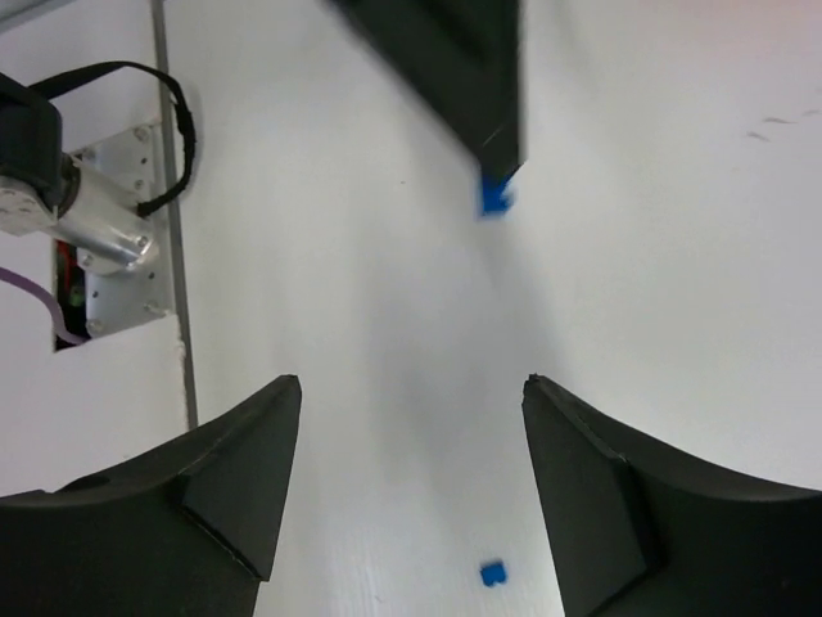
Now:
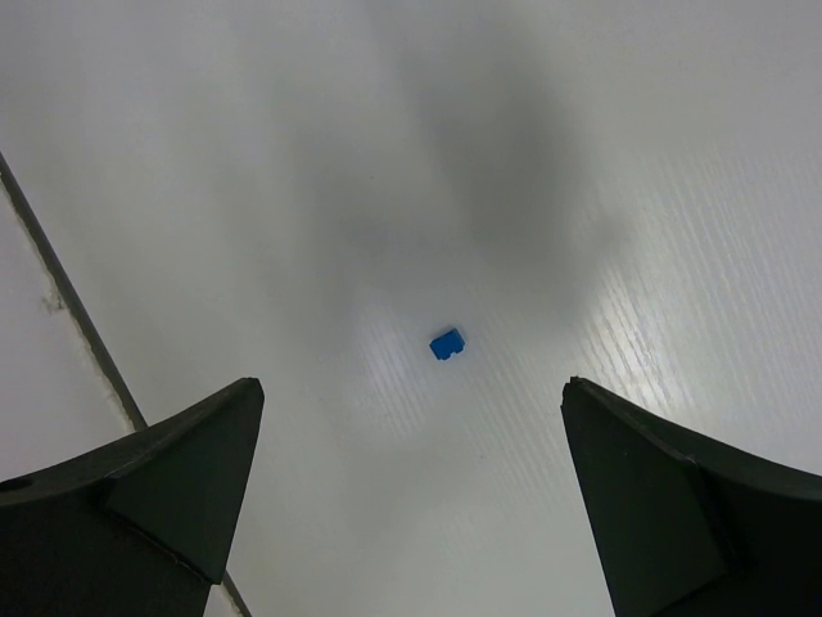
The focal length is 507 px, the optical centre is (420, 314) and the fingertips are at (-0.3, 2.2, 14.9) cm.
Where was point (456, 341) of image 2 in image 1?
[501, 573]
